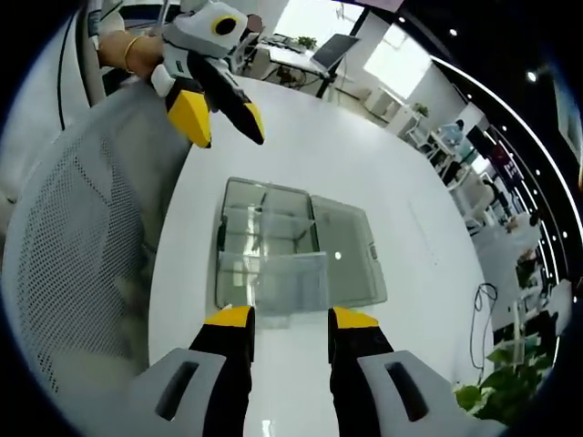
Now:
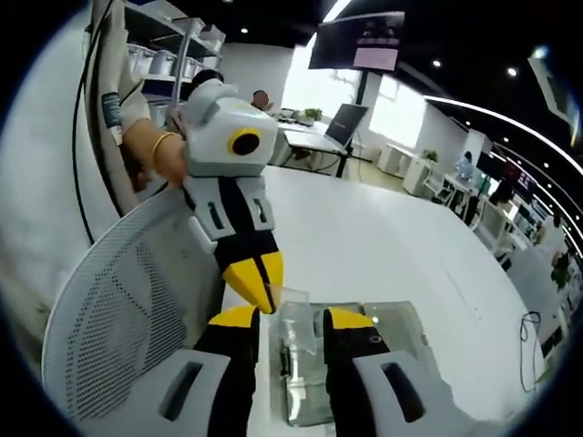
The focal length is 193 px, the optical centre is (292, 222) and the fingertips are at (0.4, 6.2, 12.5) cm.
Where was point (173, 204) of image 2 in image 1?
[138, 93]
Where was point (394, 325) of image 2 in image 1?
[344, 227]
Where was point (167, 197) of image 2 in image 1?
[134, 87]
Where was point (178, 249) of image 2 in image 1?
[139, 134]
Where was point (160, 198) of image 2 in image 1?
[128, 89]
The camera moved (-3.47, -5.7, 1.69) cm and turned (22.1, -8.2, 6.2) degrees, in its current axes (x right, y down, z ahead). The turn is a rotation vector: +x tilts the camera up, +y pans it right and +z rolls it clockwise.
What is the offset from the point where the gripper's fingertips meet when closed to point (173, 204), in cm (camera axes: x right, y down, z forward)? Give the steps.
In image 1: (138, 93)
Lens distortion: too large to triangulate
Depth by eye ≈ 21.4 cm
Right of the camera ≈ -15.3 cm
Down from the camera ≈ -2.3 cm
Offset = (right, down, depth) − fingertips = (-15.3, -2.3, 21.4) − (0.4, 6.2, 12.5) = (-15.7, -8.5, 8.9) cm
Would closing now pinch that exact spot? no
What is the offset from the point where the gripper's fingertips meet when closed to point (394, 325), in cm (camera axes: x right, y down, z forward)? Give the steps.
In image 1: (344, 227)
Lens distortion: too large to triangulate
Depth by eye ≈ 23.5 cm
Right of the camera ≈ 15.8 cm
Down from the camera ≈ 15.9 cm
Offset = (right, down, depth) − fingertips = (15.8, 15.9, 23.5) − (0.4, 6.2, 12.5) = (15.4, 9.7, 11.0) cm
Would closing now pinch that exact spot? no
